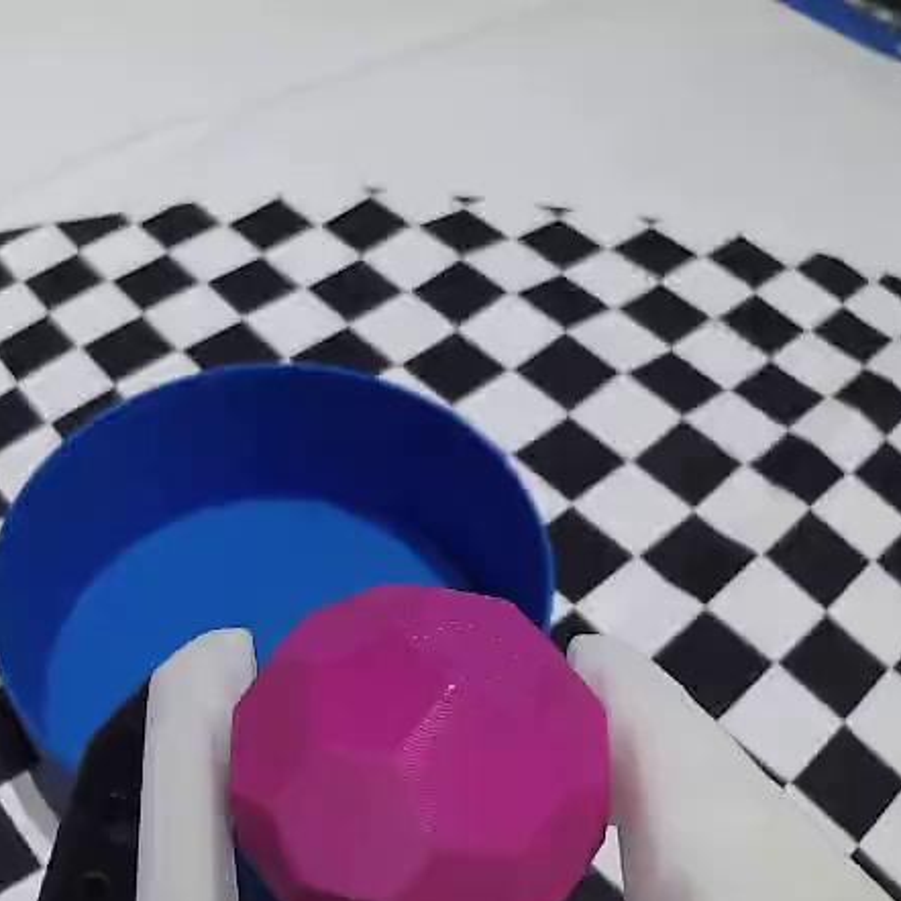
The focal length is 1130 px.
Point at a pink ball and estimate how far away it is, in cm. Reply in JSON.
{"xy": [420, 775], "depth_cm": 8.3}
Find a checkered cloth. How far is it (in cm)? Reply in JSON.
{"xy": [775, 449], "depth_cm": 26.8}
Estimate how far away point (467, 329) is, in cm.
29.1
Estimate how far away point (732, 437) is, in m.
0.27
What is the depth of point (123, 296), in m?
0.29
